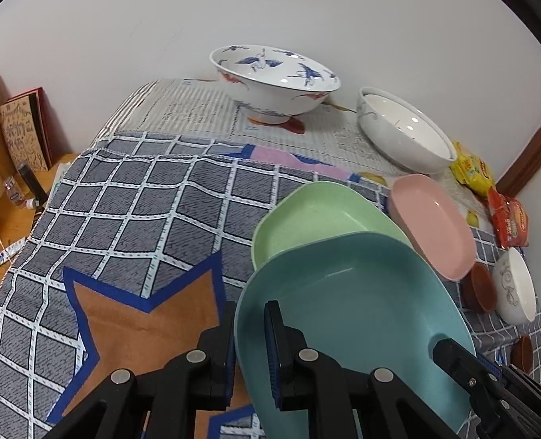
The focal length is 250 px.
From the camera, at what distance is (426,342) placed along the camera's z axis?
4.97 inches

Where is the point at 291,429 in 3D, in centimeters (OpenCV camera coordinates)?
(1.2, 9.2, 8.0)

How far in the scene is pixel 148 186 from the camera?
209 mm

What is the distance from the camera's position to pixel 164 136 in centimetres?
26.4

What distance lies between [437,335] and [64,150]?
30.43 inches

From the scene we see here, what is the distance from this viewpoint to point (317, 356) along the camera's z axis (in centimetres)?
7.2

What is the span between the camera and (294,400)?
0.060 m

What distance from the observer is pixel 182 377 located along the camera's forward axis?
59 millimetres

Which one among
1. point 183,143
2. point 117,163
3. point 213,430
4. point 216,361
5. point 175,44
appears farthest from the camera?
point 175,44

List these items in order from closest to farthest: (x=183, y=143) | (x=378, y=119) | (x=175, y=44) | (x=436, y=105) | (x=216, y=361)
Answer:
(x=216, y=361)
(x=183, y=143)
(x=378, y=119)
(x=175, y=44)
(x=436, y=105)

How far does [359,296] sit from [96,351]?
0.580 feet

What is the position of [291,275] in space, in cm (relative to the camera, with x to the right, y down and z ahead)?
(1.2, 3.1, 13.1)

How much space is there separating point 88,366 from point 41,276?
0.081 m

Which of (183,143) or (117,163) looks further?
(183,143)

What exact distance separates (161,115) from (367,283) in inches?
12.64

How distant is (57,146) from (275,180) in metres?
0.610

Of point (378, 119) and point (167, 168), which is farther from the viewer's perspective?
point (378, 119)

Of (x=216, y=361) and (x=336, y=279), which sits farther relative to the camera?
(x=336, y=279)

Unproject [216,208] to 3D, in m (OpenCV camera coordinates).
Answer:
(-0.047, -0.010, 0.214)

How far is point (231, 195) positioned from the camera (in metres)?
0.226

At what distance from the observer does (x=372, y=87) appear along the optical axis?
0.381 metres

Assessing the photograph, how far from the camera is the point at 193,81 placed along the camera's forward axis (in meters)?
0.376

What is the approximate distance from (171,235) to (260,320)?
98mm
